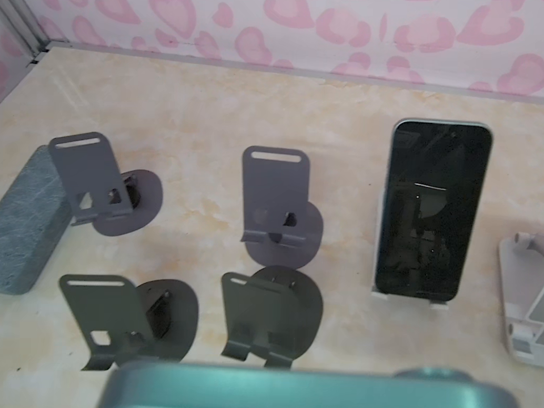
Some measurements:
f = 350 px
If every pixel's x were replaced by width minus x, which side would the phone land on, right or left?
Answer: Left.
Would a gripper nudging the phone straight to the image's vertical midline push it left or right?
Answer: Left.
